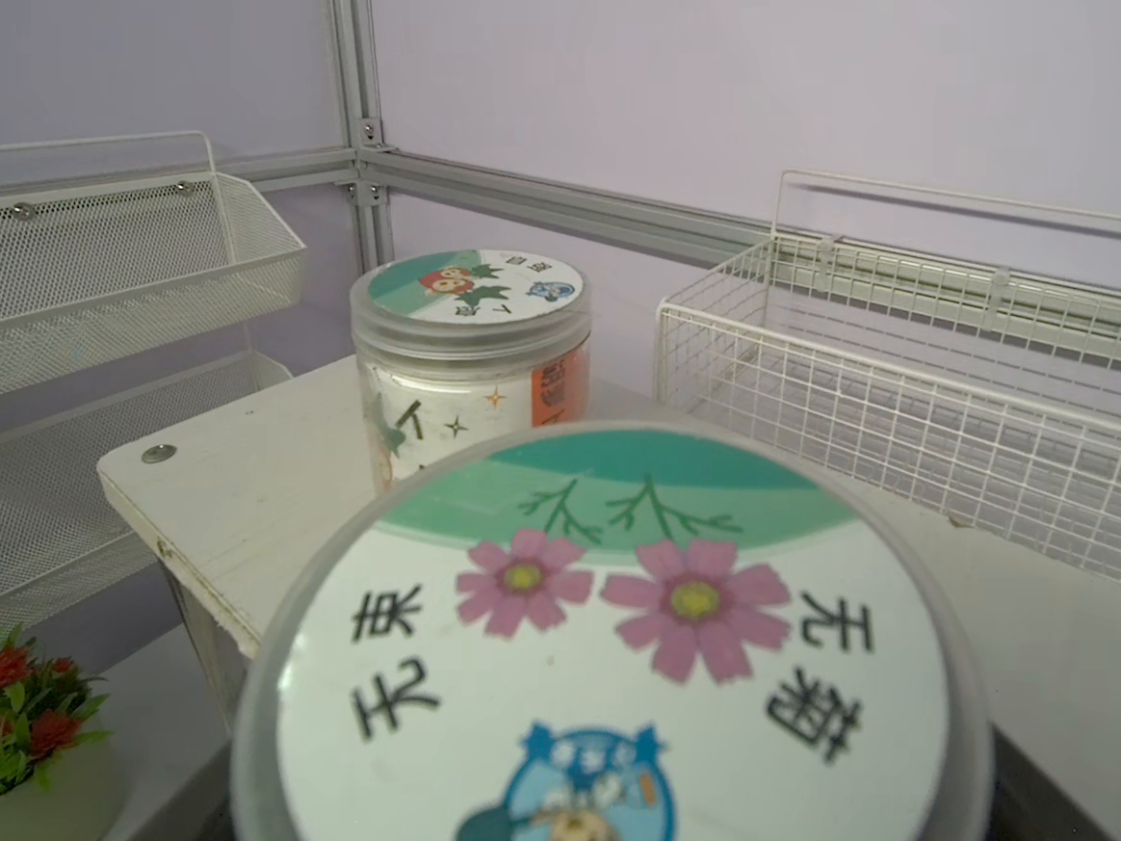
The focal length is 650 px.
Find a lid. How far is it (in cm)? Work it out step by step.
Pixel: (612, 676)
Opposite edges: (250, 676), (976, 676)
Size in the image = 976 - 250 = 726 px
True size ≈ 7.7 cm
Depth = focal length * true size / size in the image = 650 * 7.7 / 726 = 6.9 cm
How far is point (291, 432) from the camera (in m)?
0.301
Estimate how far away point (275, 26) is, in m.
0.629
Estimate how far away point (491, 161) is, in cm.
62.6
